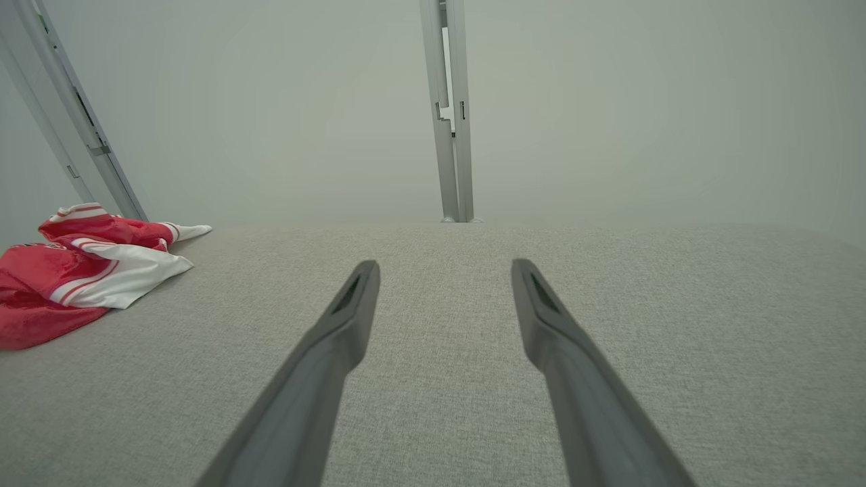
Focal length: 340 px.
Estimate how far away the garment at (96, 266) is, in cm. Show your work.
True size: about 12.1 cm
Edge pixels: (71, 207), (113, 307)
Apparent size = sqrt((113 - 71)^2 + (307 - 207)^2) = 108 px
Distance = focal length * true size / apparent size = 340 * 12.1 / 108 = 38.1 cm
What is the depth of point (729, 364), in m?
0.227
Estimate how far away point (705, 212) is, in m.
0.686
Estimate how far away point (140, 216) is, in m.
1.052
